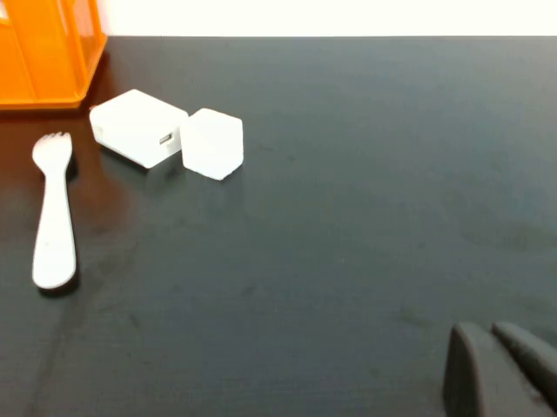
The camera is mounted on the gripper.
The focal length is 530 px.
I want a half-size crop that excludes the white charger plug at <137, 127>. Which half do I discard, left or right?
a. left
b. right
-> a
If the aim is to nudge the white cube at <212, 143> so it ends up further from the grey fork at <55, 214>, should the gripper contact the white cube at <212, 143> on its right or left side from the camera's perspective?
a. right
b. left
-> b
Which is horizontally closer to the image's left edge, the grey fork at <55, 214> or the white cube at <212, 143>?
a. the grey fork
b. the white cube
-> a
